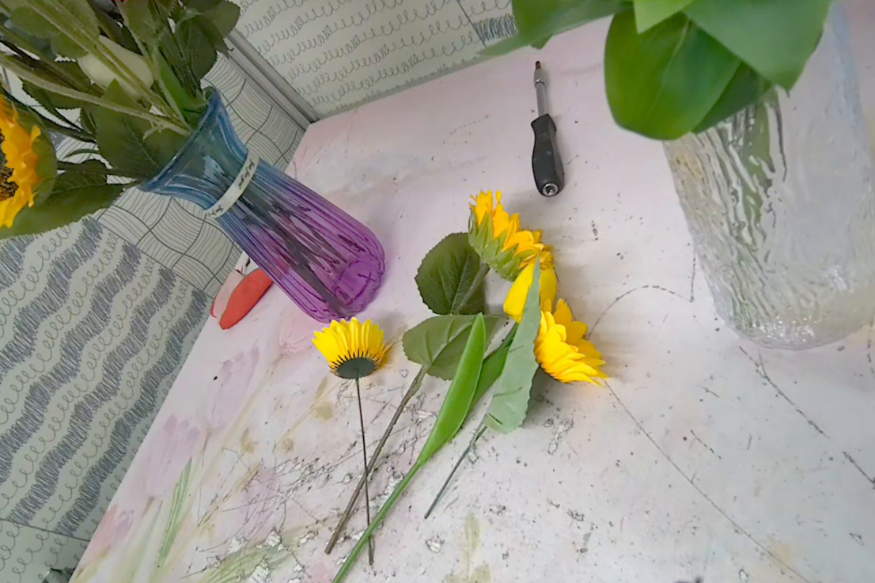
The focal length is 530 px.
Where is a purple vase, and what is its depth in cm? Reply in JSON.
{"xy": [303, 239], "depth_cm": 49.5}
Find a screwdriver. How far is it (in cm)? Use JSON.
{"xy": [546, 153], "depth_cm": 46.1}
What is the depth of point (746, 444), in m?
0.284
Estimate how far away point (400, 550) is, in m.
0.384
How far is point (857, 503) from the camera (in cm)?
24.6
